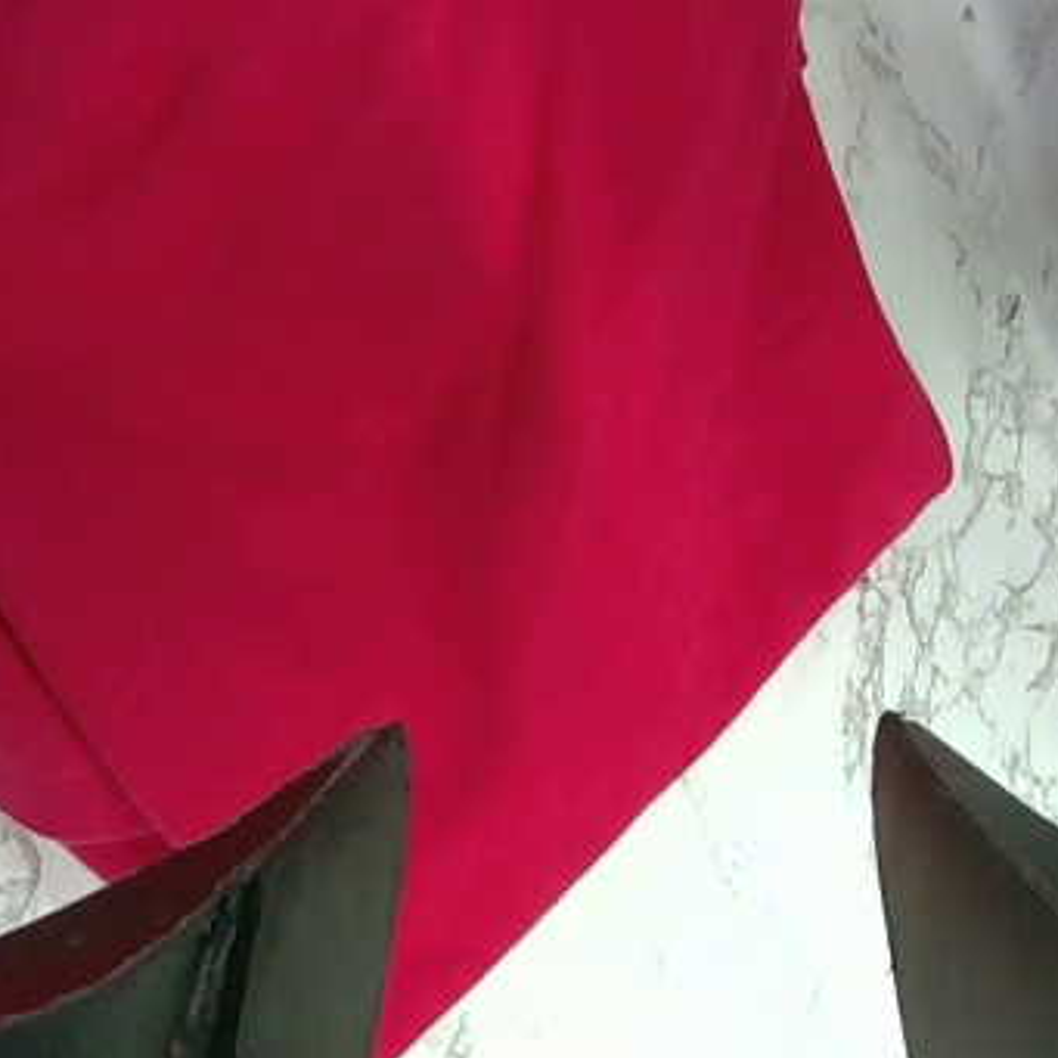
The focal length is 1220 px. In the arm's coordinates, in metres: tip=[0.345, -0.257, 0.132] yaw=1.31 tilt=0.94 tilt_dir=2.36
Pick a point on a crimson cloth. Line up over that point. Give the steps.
Crimson cloth: at (249, 311)
Going straight down, the gripper lands at: (357, 656)
Offset right in the image: about -0.018 m
Offset up in the image: about 0.061 m
Image right, in the arm's axes = (cos(yaw), sin(yaw)) = (cos(1.31), sin(1.31)) = (0.258, 0.966)
Image up, in the arm's axes = (-sin(yaw), cos(yaw)) = (-0.966, 0.258)
Move = offset right * image right + offset up * image up = -0.018 * (0.258, 0.966) + 0.061 * (-0.966, 0.258) = (-0.064, -0.002) m
New position = tip + move = (0.345, -0.257) + (-0.064, -0.002) = (0.281, -0.259) m
Distance to move = sqrt((-0.064)^2 + (-0.002)^2) = 0.064 m
Lined up before the move (within 0.02 m)? 0.064 >= 0.02, so no
